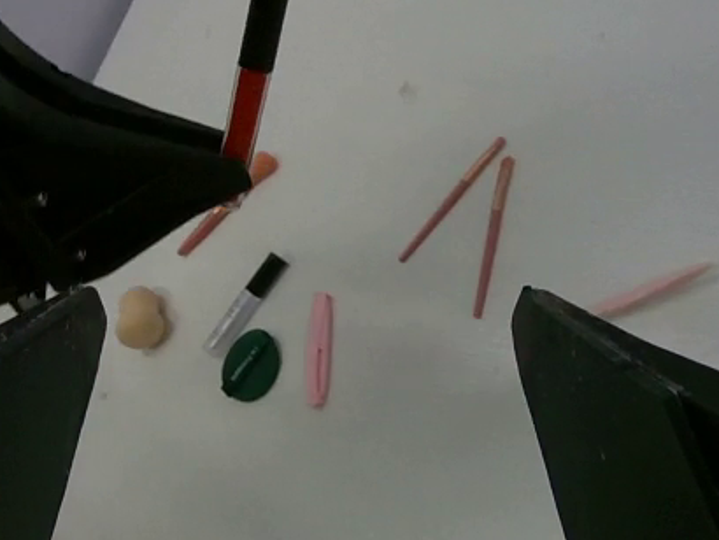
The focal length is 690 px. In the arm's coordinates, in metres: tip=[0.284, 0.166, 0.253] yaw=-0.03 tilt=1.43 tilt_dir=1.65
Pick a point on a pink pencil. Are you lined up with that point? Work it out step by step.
Pink pencil: at (491, 153)
Where the gripper would land if lowered straight down: (631, 474)
Error right in the image ≈ -0.041 m
Error up in the image ≈ 0.200 m
Image right, in the arm's axes = (cos(yaw), sin(yaw)) = (cos(-0.03), sin(-0.03)) = (1.000, -0.030)
Image up, in the arm's axes = (-sin(yaw), cos(yaw)) = (0.030, 1.000)
Move = error right × image right + error up × image up = -0.041 × (1.000, -0.030) + 0.200 × (0.030, 1.000) = (-0.035, 0.201) m
New position = tip + move = (0.284, 0.166) + (-0.035, 0.201) = (0.249, 0.367) m
Distance to move = √((-0.035)² + 0.201²) = 0.204 m
Lined up (within 0.02 m)? 0.204 ≥ 0.02, so no
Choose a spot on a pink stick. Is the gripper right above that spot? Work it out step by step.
Pink stick: at (647, 293)
Where the gripper would land if lowered straight down: (631, 474)
Error right in the image ≈ 0.027 m
Error up in the image ≈ 0.085 m
Image right, in the arm's axes = (cos(yaw), sin(yaw)) = (cos(-0.03), sin(-0.03)) = (1.000, -0.030)
Image up, in the arm's axes = (-sin(yaw), cos(yaw)) = (0.030, 1.000)
Move = error right × image right + error up × image up = 0.027 × (1.000, -0.030) + 0.085 × (0.030, 1.000) = (0.030, 0.084) m
New position = tip + move = (0.284, 0.166) + (0.030, 0.084) = (0.314, 0.250) m
Distance to move = √(0.030² + 0.084²) = 0.089 m
Lined up (within 0.02 m)? 0.089 ≥ 0.02, so no
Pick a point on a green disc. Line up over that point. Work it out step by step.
Green disc: at (249, 372)
Where the gripper would land if lowered straight down: (631, 474)
Error right in the image ≈ -0.236 m
Error up in the image ≈ 0.091 m
Image right, in the arm's axes = (cos(yaw), sin(yaw)) = (cos(-0.03), sin(-0.03)) = (1.000, -0.030)
Image up, in the arm's axes = (-sin(yaw), cos(yaw)) = (0.030, 1.000)
Move = error right × image right + error up × image up = -0.236 × (1.000, -0.030) + 0.091 × (0.030, 1.000) = (-0.233, 0.098) m
New position = tip + move = (0.284, 0.166) + (-0.233, 0.098) = (0.051, 0.264) m
Distance to move = √((-0.233)² + 0.098²) = 0.253 m
Lined up before the move (within 0.02 m)? 0.253 ≥ 0.02, so no
